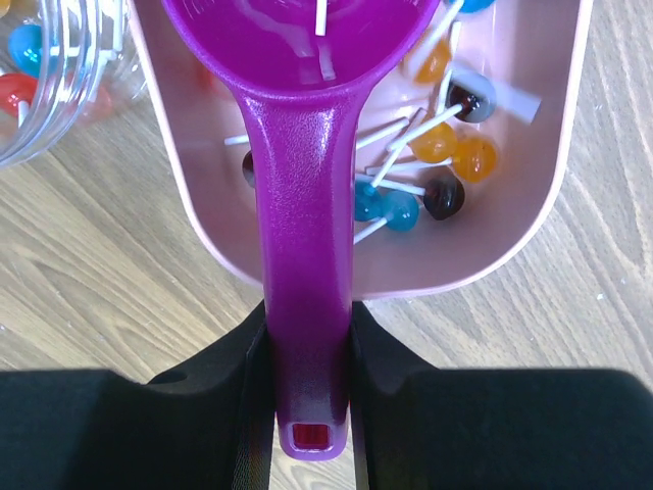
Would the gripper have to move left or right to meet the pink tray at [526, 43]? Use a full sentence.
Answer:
Relative to the gripper, the pink tray is on the right.
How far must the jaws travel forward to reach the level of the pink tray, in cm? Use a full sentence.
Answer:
Along where the gripper points, the separation between its tips and the pink tray is 3.7 cm.
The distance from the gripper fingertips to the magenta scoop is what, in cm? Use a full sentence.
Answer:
The distance from the fingertips to the magenta scoop is 8.4 cm.
